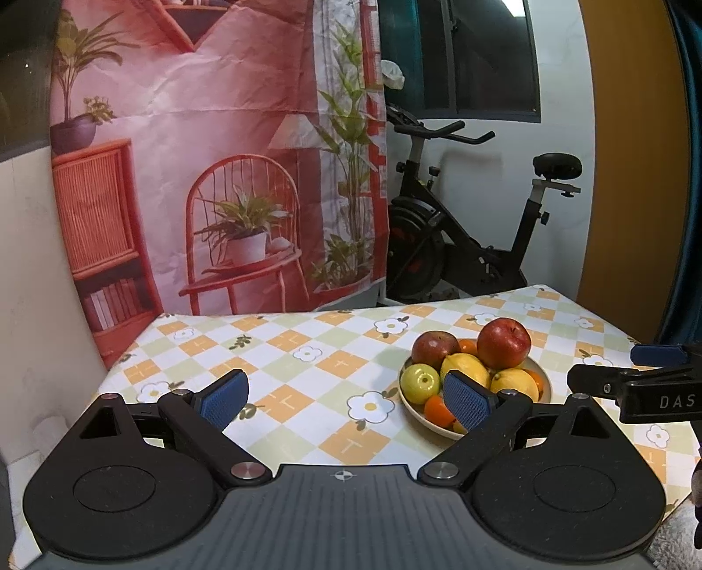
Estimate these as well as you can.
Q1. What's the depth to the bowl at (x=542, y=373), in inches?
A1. From where the picture was taken, the bowl at (x=542, y=373) is about 14.0in away.

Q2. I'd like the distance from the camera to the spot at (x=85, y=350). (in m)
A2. The depth of the spot at (x=85, y=350) is 0.713m.

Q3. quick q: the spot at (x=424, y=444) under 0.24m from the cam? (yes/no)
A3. no

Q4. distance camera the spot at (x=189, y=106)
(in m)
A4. The spot at (x=189, y=106) lies at roughly 0.692m from the camera.

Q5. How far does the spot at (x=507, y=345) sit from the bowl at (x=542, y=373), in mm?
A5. Measured in 3D, the distance from the bowl at (x=542, y=373) to the spot at (x=507, y=345) is 95mm.

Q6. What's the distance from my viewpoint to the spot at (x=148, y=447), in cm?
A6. The depth of the spot at (x=148, y=447) is 6.1cm.

